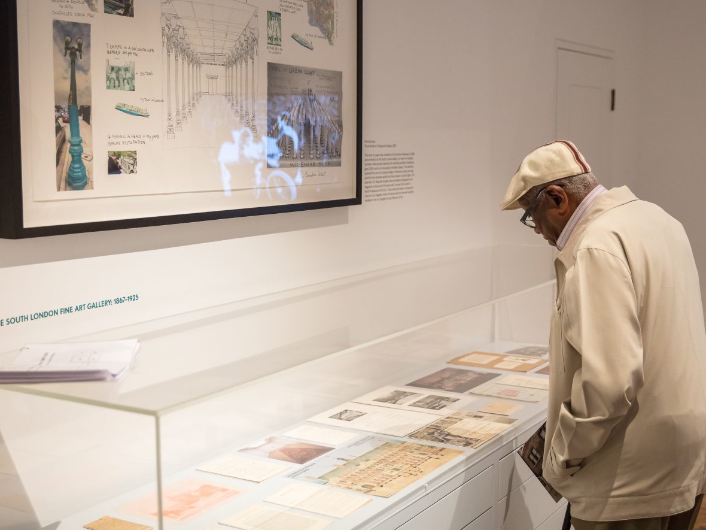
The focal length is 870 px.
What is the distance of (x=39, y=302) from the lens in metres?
2.32

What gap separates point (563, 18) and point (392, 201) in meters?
2.14

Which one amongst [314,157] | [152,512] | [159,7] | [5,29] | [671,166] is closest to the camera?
[152,512]

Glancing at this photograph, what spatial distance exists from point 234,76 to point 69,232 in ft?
2.71

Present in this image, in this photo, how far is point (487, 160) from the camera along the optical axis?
4.51 metres

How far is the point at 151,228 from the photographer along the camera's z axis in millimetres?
2640

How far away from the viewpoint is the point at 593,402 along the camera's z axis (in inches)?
84.6

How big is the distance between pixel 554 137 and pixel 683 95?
1634mm

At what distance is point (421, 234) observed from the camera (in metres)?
4.01

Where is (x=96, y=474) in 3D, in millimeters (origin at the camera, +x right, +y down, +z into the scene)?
(-564, 459, 1903)

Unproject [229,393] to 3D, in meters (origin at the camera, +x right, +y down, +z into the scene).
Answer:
(-0.26, 0.27, 1.84)

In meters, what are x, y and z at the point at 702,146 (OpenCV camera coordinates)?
(2.47, -0.84, 6.15)

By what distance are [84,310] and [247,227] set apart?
0.74 metres

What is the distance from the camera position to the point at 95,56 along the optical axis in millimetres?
2369

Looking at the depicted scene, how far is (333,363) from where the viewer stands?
2424mm

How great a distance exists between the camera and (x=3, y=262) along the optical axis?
2.23 metres

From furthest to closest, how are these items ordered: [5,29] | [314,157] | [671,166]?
[671,166], [314,157], [5,29]

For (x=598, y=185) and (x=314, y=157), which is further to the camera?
(x=314, y=157)

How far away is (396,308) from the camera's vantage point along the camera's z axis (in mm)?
3271

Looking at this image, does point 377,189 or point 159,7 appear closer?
point 159,7

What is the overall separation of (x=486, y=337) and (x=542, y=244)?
144 centimetres

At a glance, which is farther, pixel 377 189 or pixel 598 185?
pixel 377 189

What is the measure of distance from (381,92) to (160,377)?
7.02 ft
